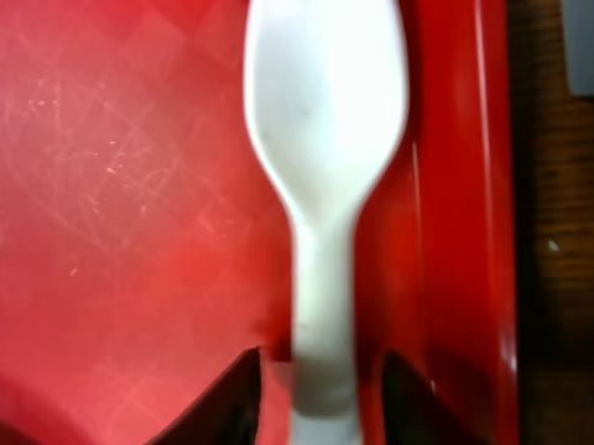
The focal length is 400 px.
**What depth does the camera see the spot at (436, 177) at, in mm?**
85 mm

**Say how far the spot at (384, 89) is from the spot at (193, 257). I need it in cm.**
6.2 cm

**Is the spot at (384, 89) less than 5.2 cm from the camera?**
no

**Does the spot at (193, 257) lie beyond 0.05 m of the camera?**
yes

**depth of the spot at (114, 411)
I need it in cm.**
11.8 cm

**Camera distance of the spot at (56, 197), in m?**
0.108 m

